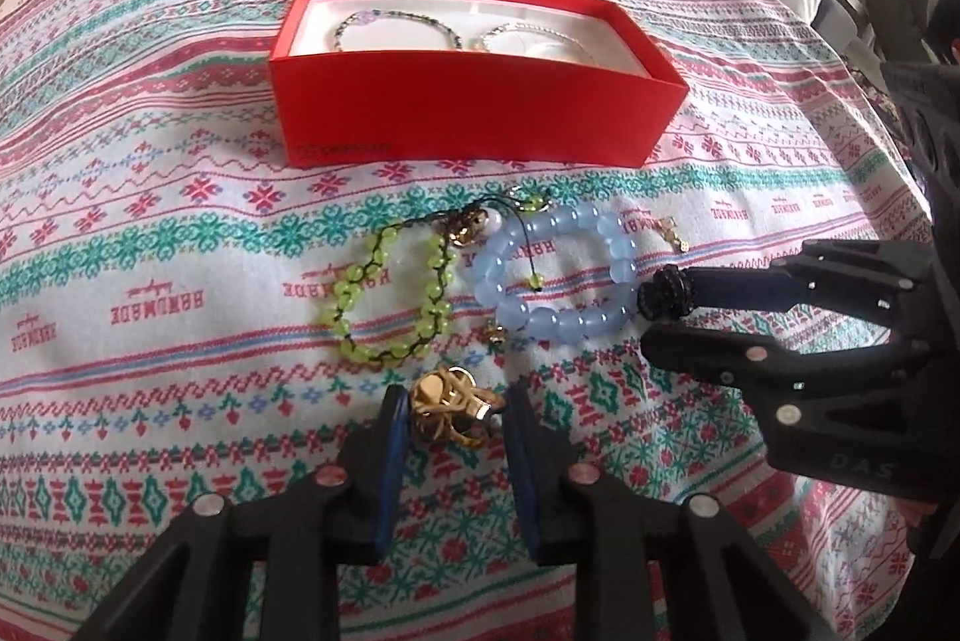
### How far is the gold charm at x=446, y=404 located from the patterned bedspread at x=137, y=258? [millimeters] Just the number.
125

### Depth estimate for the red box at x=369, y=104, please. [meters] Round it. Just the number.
0.14

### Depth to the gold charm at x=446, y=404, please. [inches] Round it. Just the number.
5

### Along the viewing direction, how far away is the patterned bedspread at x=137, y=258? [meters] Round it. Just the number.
0.12

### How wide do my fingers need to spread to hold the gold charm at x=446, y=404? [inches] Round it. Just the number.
1

